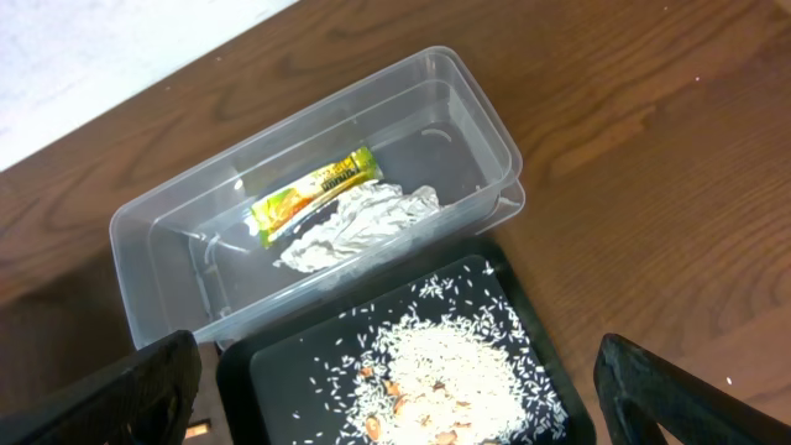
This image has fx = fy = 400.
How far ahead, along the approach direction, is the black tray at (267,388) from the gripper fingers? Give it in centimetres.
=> Around 20.0 centimetres.
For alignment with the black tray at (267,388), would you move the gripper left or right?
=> Left.
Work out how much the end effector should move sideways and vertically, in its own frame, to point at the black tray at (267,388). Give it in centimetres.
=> 11.7 centimetres to the left, then 22.5 centimetres down.
